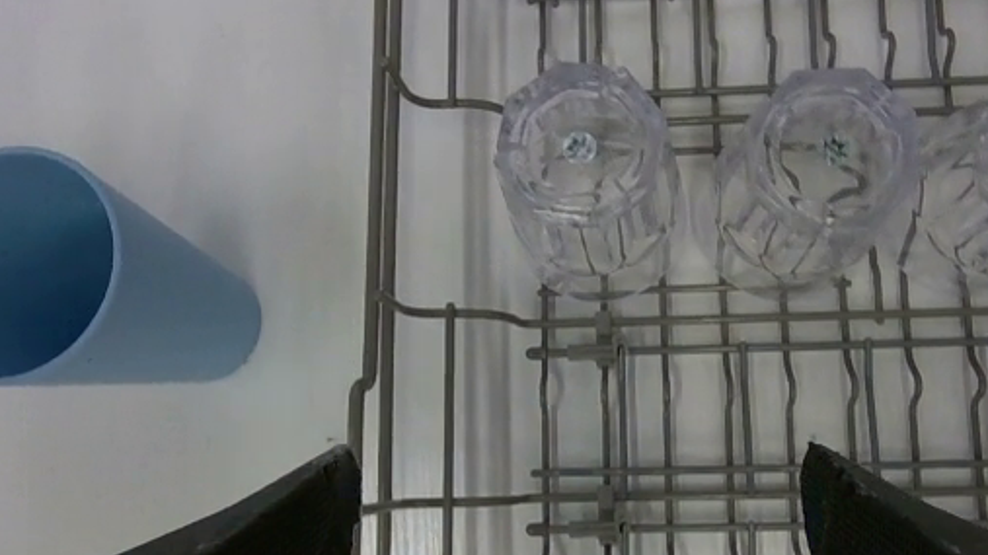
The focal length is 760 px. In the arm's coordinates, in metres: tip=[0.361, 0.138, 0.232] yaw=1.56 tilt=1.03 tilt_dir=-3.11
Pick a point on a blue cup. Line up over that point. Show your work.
Blue cup: at (49, 281)
Going straight down, the gripper lands at: (615, 478)
Offset right in the image ≈ -0.240 m
Offset up in the image ≈ 0.085 m
Image right, in the arm's axes = (cos(yaw), sin(yaw)) = (cos(1.56), sin(1.56)) = (0.011, 1.000)
Image up, in the arm's axes = (-sin(yaw), cos(yaw)) = (-1.000, 0.011)
Move = offset right · image right + offset up · image up = -0.240 · (0.011, 1.000) + 0.085 · (-1.000, 0.011) = (-0.088, -0.239) m
Target = tip + move = (0.361, 0.138) + (-0.088, -0.239) = (0.273, -0.101) m
Distance to move = √((-0.088)² + (-0.239)²) = 0.255 m
Lined up to begin with (within 0.02 m)? 0.255 ≥ 0.02, so no
